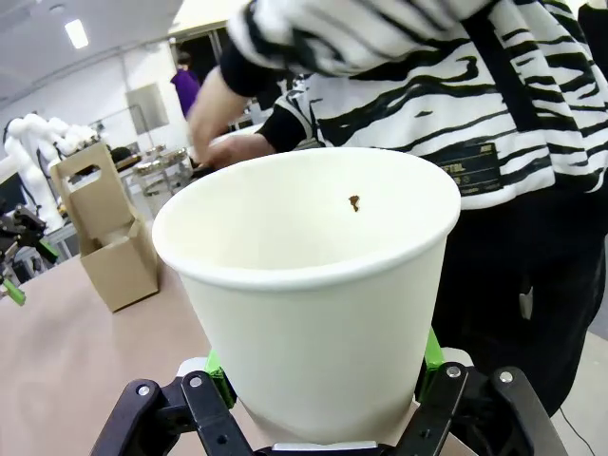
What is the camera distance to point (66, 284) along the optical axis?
578mm

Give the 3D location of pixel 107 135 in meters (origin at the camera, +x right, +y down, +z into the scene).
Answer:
(-3.215, -1.638, 4.857)

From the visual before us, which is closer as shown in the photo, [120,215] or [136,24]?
[120,215]

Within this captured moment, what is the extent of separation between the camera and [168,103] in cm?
514.8

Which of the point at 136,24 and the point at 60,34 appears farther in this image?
the point at 136,24

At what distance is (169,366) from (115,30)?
16.287ft

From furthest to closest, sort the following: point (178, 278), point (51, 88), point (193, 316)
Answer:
point (51, 88), point (178, 278), point (193, 316)

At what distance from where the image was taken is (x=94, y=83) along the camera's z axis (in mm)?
4523

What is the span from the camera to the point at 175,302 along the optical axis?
0.425 m

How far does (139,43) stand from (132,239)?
5.860m

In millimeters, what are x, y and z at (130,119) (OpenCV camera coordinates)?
(-2854, -1911, 4964)

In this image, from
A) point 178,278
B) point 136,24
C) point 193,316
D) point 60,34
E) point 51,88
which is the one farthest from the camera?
point 51,88

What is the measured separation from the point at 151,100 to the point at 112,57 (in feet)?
3.488

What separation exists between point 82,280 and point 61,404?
1.132 feet

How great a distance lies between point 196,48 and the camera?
5.147 meters

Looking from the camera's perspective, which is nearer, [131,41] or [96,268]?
[96,268]

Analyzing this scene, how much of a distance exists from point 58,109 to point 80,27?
2.155 metres

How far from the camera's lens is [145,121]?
5049 millimetres

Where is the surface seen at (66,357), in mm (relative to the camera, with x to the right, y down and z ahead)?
(-316, 162, 360)

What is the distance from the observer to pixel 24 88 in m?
3.840

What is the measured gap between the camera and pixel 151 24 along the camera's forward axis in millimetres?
3946

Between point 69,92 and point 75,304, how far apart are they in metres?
5.746

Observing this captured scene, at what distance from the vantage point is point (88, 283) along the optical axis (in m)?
0.550
